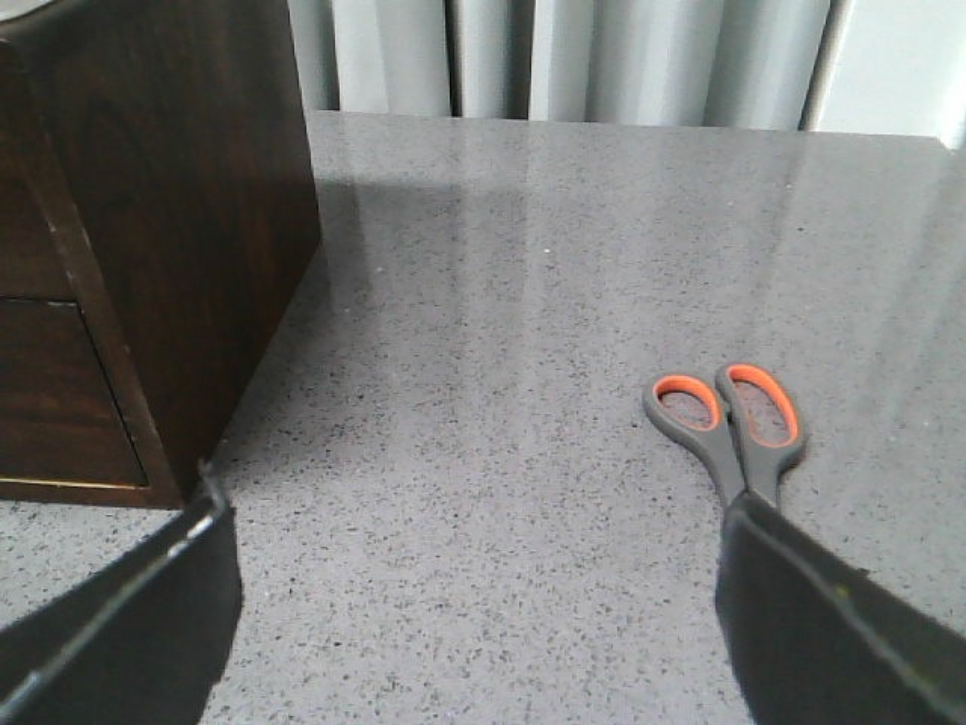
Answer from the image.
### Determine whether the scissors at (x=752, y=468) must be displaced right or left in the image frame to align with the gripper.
Left

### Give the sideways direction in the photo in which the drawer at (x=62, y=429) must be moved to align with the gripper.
Right

